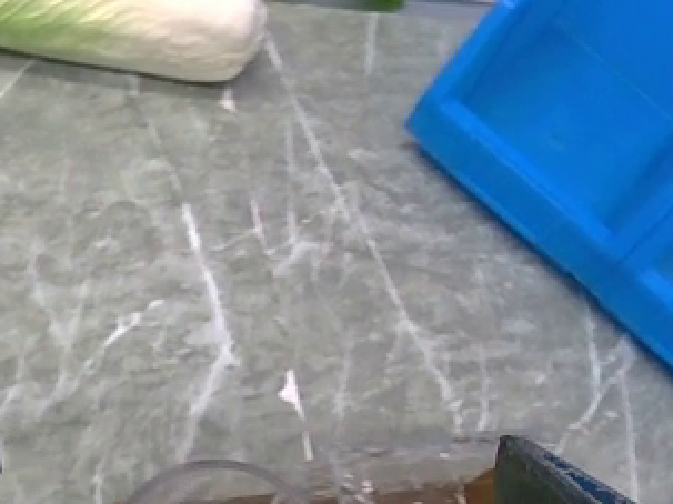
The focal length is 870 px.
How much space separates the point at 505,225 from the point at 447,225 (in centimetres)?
4.3

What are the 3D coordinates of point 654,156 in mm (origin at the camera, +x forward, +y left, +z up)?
(665, -232, 68)

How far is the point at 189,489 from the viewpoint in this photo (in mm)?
312

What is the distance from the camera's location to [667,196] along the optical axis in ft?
1.649

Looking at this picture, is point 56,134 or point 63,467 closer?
point 63,467

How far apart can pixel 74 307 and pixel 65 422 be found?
0.064 metres

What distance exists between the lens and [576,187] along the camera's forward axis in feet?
2.037

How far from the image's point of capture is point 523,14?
549 mm

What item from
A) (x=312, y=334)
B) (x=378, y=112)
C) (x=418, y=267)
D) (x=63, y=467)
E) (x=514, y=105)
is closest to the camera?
(x=63, y=467)

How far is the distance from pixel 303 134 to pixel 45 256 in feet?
0.612

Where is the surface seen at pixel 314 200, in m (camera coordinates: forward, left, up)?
(0.532, 0.014, 0.030)

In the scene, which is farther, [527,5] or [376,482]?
[527,5]

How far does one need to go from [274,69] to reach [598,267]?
23.9cm

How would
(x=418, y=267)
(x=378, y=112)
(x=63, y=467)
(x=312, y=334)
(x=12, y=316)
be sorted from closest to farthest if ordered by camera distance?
(x=63, y=467) < (x=12, y=316) < (x=312, y=334) < (x=418, y=267) < (x=378, y=112)

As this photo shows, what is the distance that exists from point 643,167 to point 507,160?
0.175 m

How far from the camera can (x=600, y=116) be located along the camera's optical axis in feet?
2.201

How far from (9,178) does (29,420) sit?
14.0 centimetres

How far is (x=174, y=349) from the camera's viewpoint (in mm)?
446

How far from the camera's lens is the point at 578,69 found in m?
0.691

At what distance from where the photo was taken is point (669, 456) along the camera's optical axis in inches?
20.71

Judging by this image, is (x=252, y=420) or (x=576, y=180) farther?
(x=576, y=180)

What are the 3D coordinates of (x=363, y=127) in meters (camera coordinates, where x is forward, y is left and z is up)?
(0.580, -0.016, 0.079)

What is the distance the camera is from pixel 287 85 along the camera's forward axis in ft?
1.890
